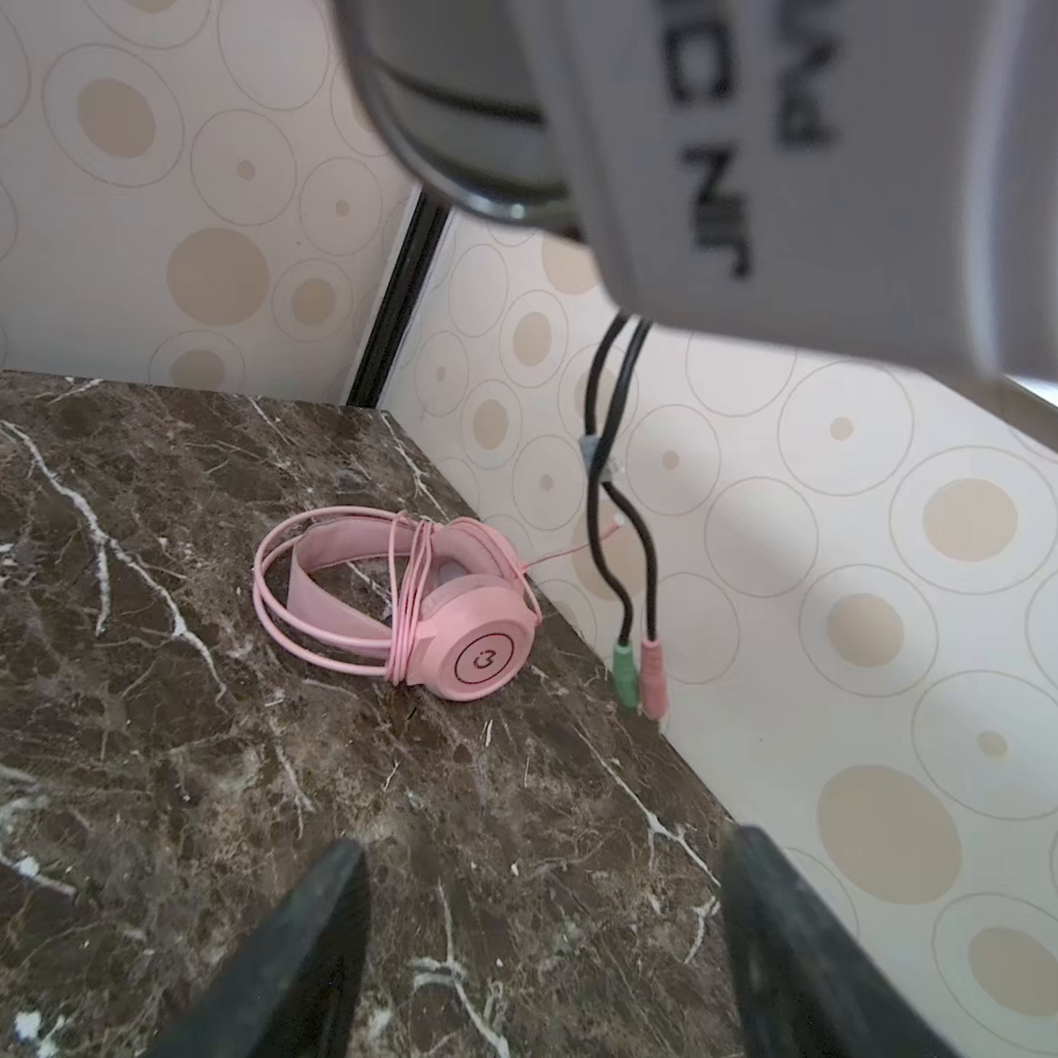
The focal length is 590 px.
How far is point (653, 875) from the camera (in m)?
0.46
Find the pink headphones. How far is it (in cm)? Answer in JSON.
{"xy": [456, 637], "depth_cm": 44.1}
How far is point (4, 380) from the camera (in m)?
0.52
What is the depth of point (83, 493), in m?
0.46
